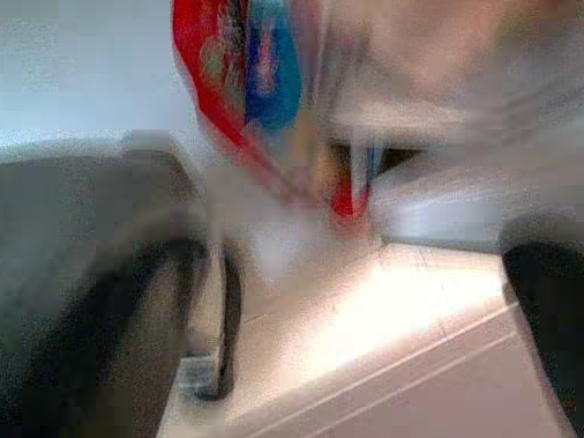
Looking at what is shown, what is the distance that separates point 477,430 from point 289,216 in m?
0.375

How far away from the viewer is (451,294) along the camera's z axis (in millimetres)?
607

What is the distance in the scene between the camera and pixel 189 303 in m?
0.098

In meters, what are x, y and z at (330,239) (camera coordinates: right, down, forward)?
(0.051, 0.027, 0.610)

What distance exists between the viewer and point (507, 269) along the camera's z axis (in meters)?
0.098

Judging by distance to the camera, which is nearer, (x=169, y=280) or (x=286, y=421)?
(x=169, y=280)

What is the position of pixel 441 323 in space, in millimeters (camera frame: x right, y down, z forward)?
(198, 137, 604)

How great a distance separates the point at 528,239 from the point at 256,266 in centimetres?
53.1

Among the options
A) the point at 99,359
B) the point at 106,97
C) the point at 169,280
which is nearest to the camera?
the point at 99,359

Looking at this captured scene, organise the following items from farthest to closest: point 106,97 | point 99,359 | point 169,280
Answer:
point 106,97 > point 169,280 > point 99,359

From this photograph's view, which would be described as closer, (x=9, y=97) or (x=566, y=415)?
(x=566, y=415)

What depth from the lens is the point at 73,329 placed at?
2.72 inches

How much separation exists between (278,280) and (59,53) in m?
0.397

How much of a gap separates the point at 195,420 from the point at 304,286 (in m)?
0.218

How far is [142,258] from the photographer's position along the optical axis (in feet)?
0.273

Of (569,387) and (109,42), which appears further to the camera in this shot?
(109,42)

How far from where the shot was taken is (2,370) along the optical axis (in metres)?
0.067

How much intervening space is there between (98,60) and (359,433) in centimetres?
57.9

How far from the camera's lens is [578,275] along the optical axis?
7.8 cm

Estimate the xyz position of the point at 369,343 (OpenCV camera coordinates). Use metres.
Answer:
(0.102, 0.163, 0.603)

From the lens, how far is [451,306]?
0.606 metres

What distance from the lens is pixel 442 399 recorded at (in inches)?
23.53

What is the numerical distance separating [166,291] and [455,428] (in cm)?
62.3
